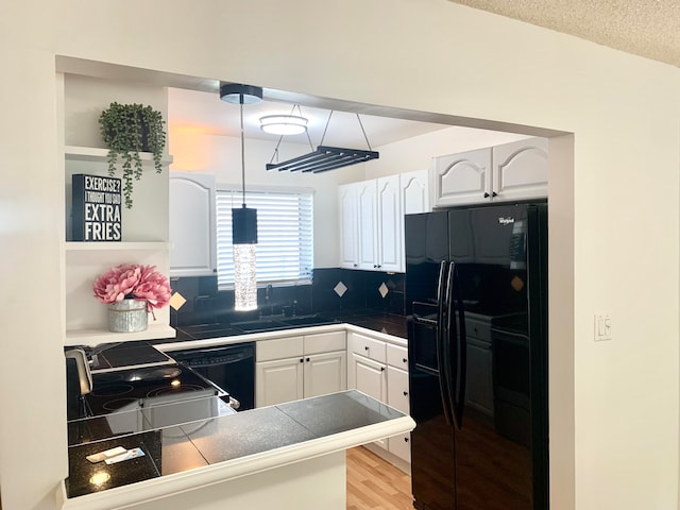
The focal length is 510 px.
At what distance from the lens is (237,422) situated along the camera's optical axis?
162 centimetres

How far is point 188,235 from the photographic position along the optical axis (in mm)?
3752

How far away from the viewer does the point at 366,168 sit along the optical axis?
4832 mm

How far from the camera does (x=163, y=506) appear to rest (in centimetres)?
136

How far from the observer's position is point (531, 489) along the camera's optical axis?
2338mm

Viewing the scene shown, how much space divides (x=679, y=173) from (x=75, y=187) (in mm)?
2597

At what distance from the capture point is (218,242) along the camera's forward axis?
4.18 m

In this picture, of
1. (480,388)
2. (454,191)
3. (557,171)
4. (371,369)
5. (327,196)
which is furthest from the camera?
(327,196)

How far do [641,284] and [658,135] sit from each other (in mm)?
687

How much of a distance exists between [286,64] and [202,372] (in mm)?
2574

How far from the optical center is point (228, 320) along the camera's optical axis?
13.8 feet

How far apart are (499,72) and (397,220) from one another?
2.13 m

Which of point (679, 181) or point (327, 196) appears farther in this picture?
point (327, 196)

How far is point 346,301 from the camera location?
15.8 ft

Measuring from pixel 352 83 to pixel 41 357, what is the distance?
108cm

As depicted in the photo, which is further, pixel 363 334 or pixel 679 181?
pixel 363 334

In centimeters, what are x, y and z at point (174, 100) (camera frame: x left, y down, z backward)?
(99, -93, -306)

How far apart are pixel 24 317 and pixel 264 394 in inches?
110

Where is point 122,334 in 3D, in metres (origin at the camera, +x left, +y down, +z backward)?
(0.74, 0.27, -1.74)

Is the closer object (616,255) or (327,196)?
(616,255)

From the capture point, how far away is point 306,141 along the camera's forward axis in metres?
4.41

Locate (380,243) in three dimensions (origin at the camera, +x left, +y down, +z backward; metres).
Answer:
(-0.33, -0.09, -4.11)

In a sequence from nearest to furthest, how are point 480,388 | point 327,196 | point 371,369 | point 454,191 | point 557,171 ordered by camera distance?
point 557,171, point 480,388, point 454,191, point 371,369, point 327,196
